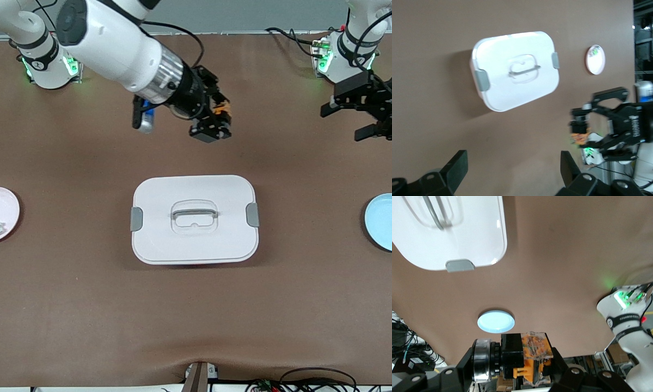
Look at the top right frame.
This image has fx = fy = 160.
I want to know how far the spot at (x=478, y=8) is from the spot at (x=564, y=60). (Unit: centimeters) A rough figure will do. Straight line: 50 centimeters.
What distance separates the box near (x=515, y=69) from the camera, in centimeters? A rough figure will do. 53 centimeters or so.
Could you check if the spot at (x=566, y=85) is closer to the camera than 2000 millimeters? yes
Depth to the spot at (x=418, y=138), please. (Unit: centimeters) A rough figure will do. Close to 53 centimeters.
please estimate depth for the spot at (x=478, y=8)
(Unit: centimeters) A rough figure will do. 60 centimeters.
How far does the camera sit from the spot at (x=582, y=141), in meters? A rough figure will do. I'd estimate 0.37 meters.
